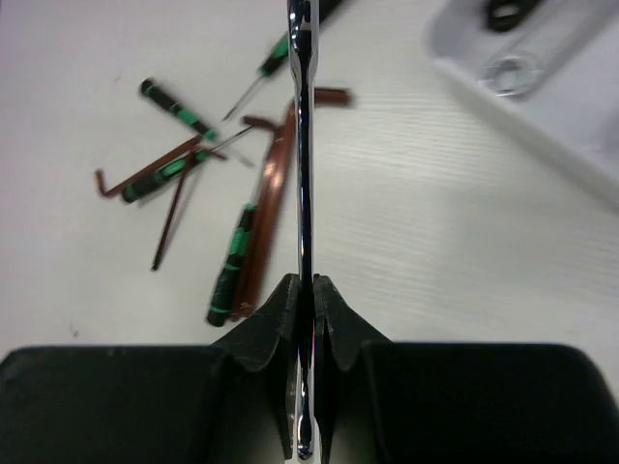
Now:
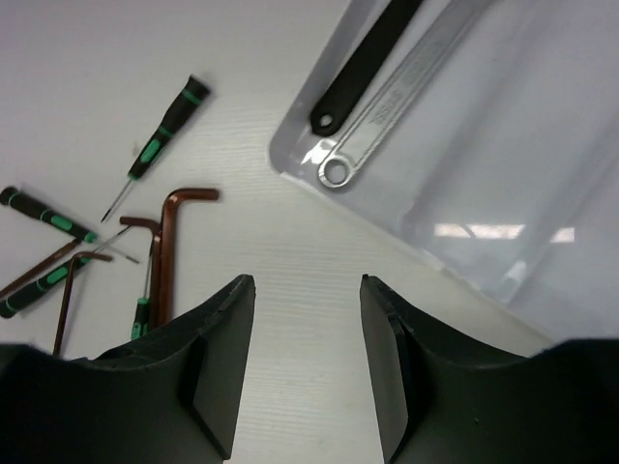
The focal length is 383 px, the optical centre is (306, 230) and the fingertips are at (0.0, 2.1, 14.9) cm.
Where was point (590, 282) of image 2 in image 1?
out of view
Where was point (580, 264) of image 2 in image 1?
out of view
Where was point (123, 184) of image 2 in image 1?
[252, 80]
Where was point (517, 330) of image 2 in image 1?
out of view
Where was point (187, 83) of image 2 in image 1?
out of view
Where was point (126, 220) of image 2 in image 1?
[248, 120]
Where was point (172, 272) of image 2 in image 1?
[284, 181]
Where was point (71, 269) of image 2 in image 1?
[187, 164]
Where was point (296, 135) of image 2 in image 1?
[463, 28]
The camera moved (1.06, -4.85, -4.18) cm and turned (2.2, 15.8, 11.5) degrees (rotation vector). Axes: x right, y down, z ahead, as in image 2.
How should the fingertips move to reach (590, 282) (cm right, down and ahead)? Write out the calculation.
Same point in image 1: out of view, so can't triangulate
Depth ≈ 23.8 cm
Right of the camera ≈ 18.0 cm
Down from the camera ≈ 3.3 cm
Offset = (right, down, depth) - fingertips = (18.0, 3.3, 23.8) - (0.0, 2.1, 14.9) = (18.0, 1.2, 8.9) cm
Between the fingers? no
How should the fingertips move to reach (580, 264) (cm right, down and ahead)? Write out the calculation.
Same point in image 1: out of view, so can't triangulate
Depth ≈ 23.9 cm
Right of the camera ≈ 17.4 cm
Down from the camera ≈ 2.2 cm
Offset = (right, down, depth) - fingertips = (17.4, 2.2, 23.9) - (0.0, 2.1, 14.9) = (17.4, 0.1, 9.0) cm
Between the fingers? no
